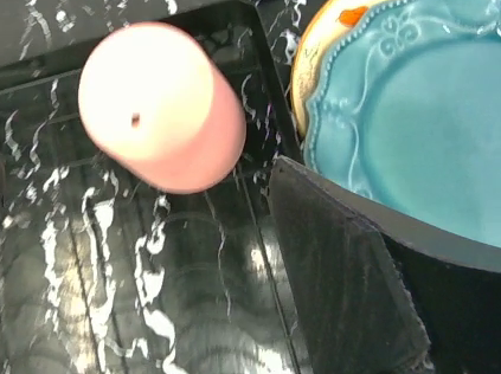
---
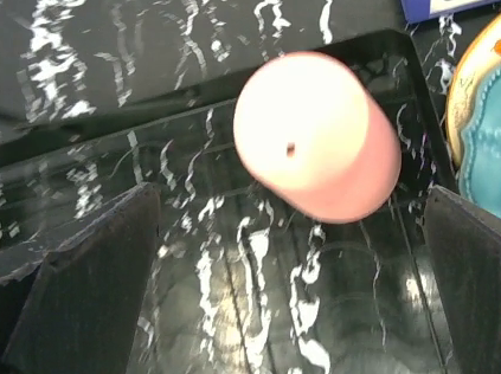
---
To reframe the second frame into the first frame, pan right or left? Right.
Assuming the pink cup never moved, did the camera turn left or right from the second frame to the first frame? Right.
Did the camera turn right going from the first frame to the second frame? No.
